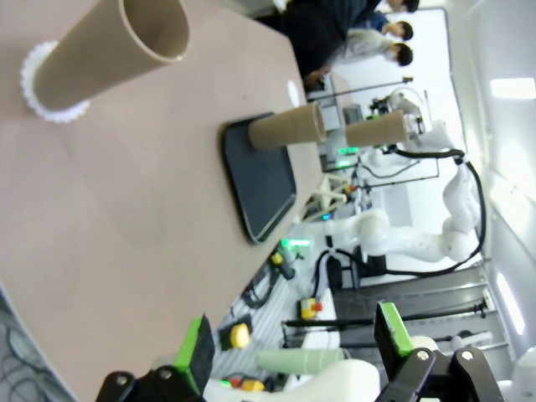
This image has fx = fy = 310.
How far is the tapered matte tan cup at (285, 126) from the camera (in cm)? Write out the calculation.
Physical size ~ 6.8 cm
Edges: (282, 113), (290, 144)
Size in the image = sqrt((290 - 282)**2 + (144 - 113)**2) = 32 px
Distance from the camera = focal length * physical size / size in the image = 310 * 6.8 / 32 = 65.9 cm
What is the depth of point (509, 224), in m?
3.190
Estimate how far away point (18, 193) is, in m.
0.217
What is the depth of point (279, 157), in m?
0.832
